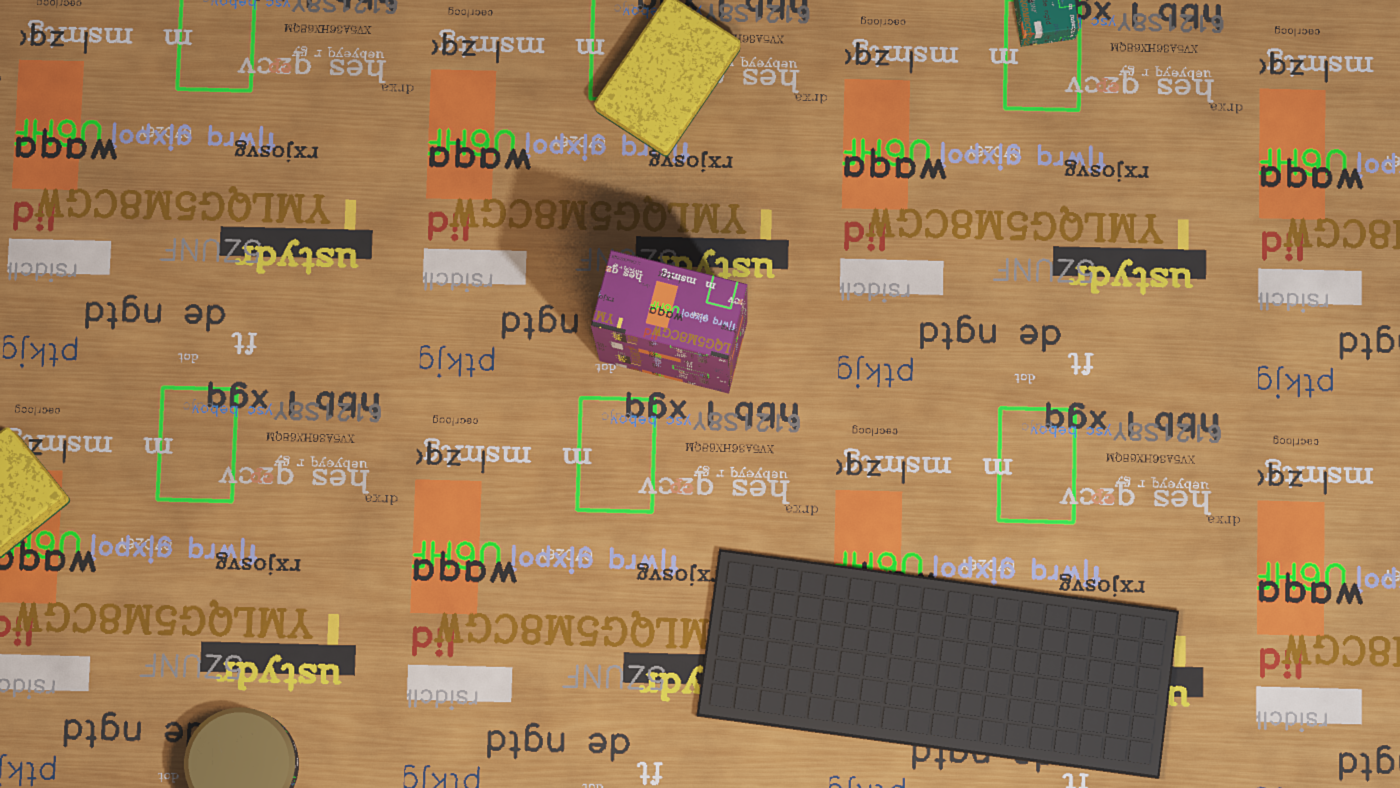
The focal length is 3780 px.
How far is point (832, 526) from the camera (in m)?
2.941
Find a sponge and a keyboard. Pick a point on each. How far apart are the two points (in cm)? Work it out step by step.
Sponge: at (667, 76), depth ≈ 297.1 cm
Keyboard: at (938, 664), depth ≈ 291.0 cm
Difference across the image ≈ 50.3 cm
Depth difference = 297.1 - 291.0 = 6.1 cm
Straight-line distance = √(difference across the image² + depth difference²) = √(50.3² + 6.1²) = 50.7 cm
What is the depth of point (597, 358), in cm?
296.3
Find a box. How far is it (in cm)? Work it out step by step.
Location: (670, 321)
Edge pixels: (597, 303), (742, 340)
Size in pixels = √((742 - 597)² + (340 - 303)²) = 150 px
Physical size ≈ 11.1 cm
Depth = focal length × physical size / size in pixels = 3780 × 11.1 / 150 = 279.7 cm
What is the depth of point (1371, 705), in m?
2.915
